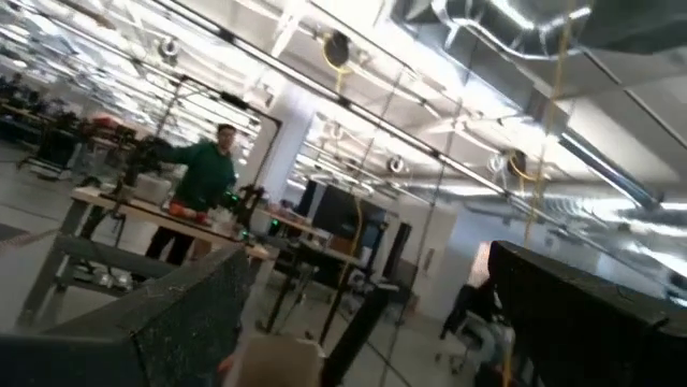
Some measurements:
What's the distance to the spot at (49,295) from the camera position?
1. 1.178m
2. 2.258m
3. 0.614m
2.
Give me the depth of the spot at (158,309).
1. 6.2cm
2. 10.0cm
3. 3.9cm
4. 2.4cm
1.
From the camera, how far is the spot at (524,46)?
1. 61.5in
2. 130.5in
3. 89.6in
3.
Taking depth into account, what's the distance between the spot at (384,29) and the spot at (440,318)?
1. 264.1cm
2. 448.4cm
2.
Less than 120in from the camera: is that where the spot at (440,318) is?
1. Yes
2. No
2.
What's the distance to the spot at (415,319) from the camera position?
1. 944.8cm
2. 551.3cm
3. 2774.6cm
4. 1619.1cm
2.
